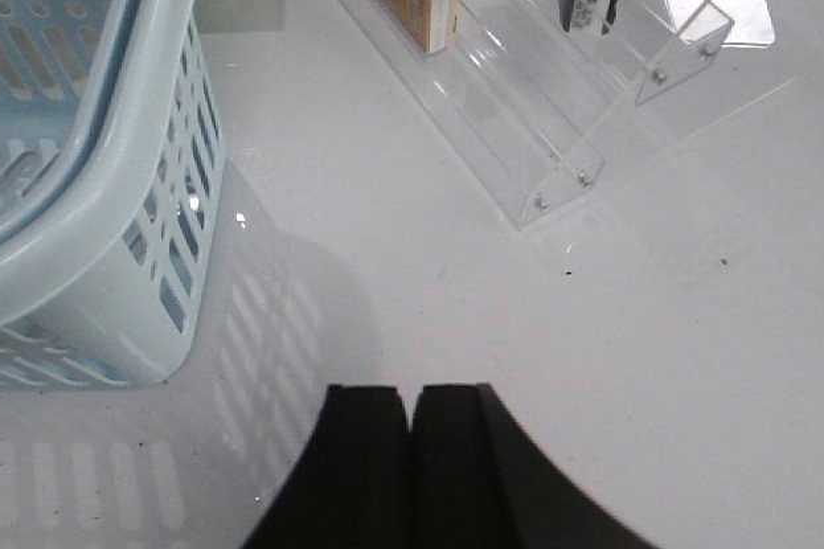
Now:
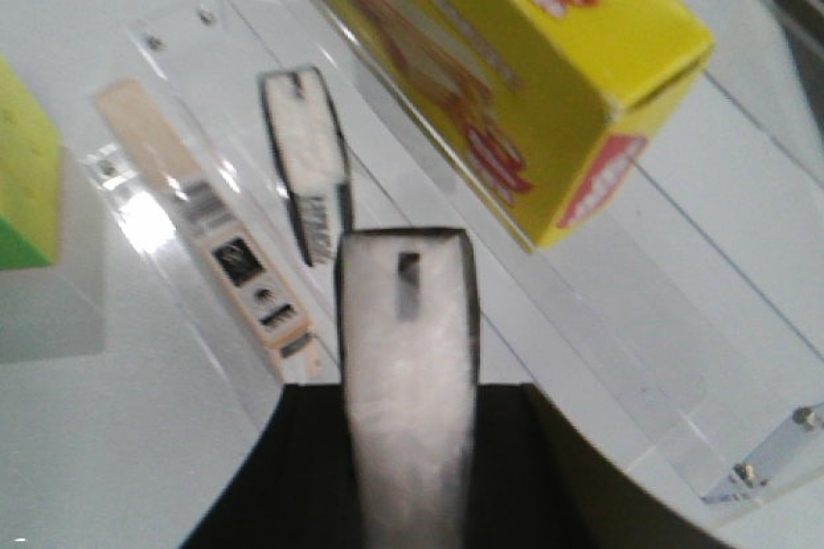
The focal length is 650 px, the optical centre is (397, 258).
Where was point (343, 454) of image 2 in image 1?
on the gripper
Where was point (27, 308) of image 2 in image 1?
[229, 0]
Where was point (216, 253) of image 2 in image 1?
out of view
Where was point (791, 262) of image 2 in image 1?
out of view
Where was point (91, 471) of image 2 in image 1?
[279, 100]
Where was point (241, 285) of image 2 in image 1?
out of view
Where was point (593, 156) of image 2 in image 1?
out of view
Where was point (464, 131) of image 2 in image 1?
out of view
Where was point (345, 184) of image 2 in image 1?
out of view
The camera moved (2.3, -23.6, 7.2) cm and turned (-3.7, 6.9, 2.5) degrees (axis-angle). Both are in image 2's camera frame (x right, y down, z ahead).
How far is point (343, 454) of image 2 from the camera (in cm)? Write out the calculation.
Same point in image 1: it moves with the camera, so can't triangulate
Depth ≈ 9.4 cm
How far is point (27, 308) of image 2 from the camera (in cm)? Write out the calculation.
Same point in image 1: (229, 0)
Lens distortion: small
With the camera's turn undone = (229, 0) rotated by (3.7, -6.9, -2.5) degrees = (123, -52)
Shift in y = -52 - 308 = -360 px
Pixels from centre = -52 - 258 = -310 px
Depth = (focal length * move down - pixels from centre * move ahead) / shift = (650 * (-23.6) - (-310) * 7.2) / (-360) = (-15340 - (-2232)) / (-360) = -13108 / (-360) = 36.4 cm
